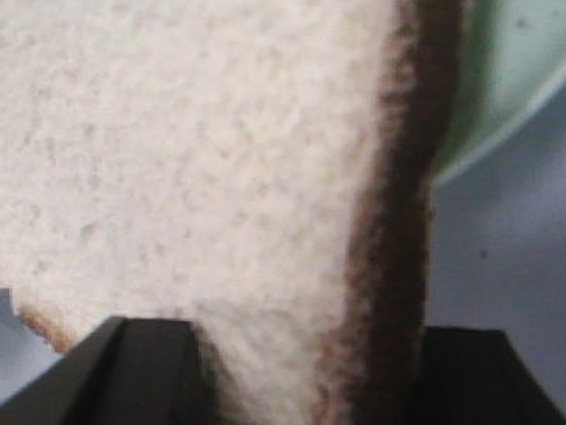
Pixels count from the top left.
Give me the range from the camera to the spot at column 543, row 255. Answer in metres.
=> 0.124 metres
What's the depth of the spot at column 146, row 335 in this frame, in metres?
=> 0.112 metres
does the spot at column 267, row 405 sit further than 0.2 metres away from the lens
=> No
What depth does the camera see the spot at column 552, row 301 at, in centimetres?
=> 12.5 centimetres
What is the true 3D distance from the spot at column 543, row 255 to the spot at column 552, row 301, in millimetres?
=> 8 millimetres
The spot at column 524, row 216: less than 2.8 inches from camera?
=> No
